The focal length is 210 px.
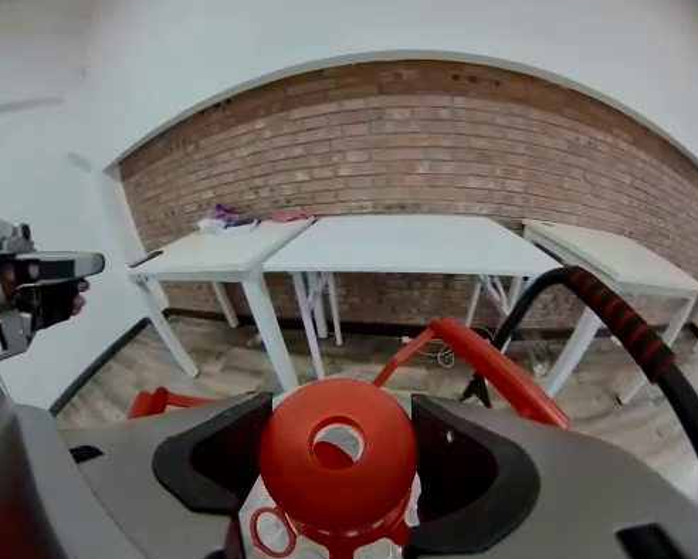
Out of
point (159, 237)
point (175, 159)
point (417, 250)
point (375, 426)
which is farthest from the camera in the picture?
point (159, 237)

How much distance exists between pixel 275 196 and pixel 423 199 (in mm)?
724

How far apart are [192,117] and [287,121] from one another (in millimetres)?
613

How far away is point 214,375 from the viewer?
1.087 metres

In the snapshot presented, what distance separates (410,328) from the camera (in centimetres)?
126.1

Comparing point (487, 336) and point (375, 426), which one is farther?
point (487, 336)

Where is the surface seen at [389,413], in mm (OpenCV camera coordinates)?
(17, 55, 78)

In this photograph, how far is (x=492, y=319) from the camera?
3.739ft

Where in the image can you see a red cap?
[336, 457]

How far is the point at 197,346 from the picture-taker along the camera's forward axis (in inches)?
51.55

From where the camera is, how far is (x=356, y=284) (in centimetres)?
119.7

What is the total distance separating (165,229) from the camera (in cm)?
126.0

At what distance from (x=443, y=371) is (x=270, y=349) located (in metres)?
0.884

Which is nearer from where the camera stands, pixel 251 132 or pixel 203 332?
pixel 251 132

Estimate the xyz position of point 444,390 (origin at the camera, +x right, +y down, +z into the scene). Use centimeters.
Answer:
(47.7, 54.2, 93.4)

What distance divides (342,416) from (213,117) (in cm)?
141.7

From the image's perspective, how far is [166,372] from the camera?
108.4cm

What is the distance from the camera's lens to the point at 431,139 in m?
0.810
